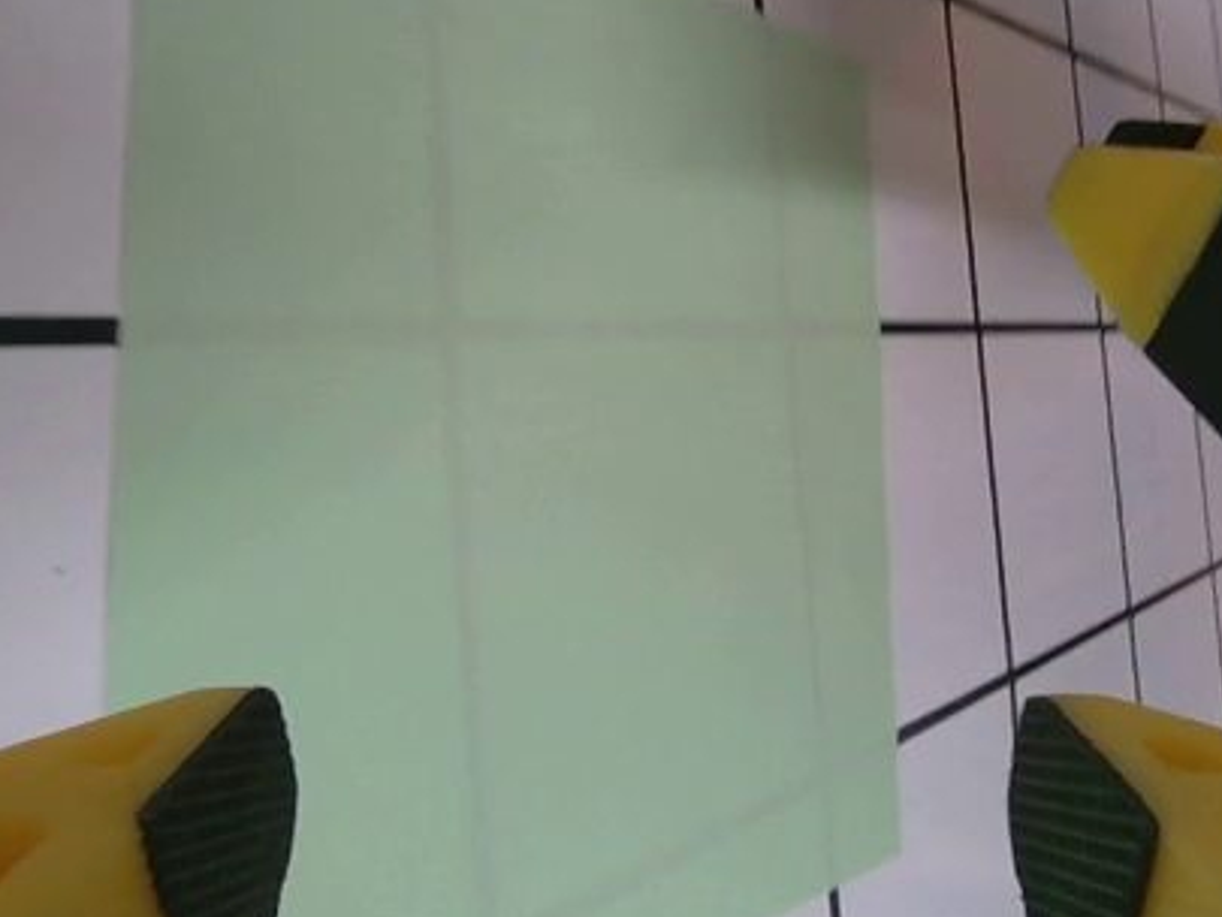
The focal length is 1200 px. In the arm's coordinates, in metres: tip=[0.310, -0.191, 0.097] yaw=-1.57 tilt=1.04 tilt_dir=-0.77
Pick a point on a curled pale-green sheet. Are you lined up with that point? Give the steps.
Curled pale-green sheet: pixel (502, 381)
Where the gripper would land, going straight down: (111, 676)
Gap right in the picture ~ 0.064 m
Gap up in the picture ~ 0.044 m
Picture right, in the arm's axes = (cos(yaw), sin(yaw)) = (cos(-1.57), sin(-1.57)) = (0.001, -1.000)
Picture up, in the arm's axes = (-sin(yaw), cos(yaw)) = (1.000, 0.001)
Move = gap right * picture right + gap up * picture up = 0.064 * (0.001, -1.000) + 0.044 * (1.000, 0.001) = (0.044, -0.064) m
Target = tip + move = (0.310, -0.191) + (0.044, -0.064) = (0.354, -0.255) m
Distance to move = sqrt(0.044**2 + (-0.064)**2) = 0.078 m
Lined up (within 0.02 m)? 0.078 >= 0.02, so no
